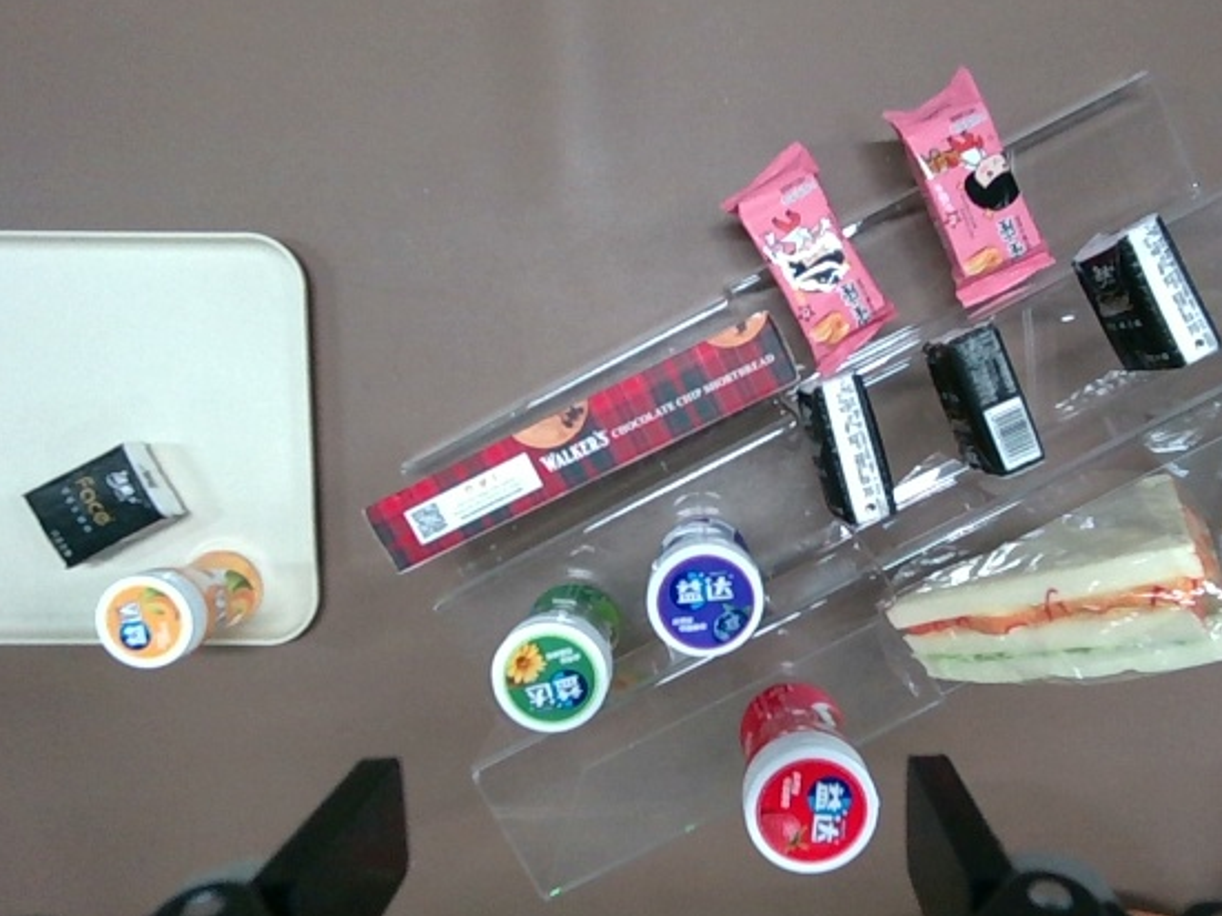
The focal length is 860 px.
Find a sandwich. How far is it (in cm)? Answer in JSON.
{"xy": [1110, 591], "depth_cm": 33.6}
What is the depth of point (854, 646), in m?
0.57
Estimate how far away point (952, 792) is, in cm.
12.2
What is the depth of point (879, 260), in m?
0.55
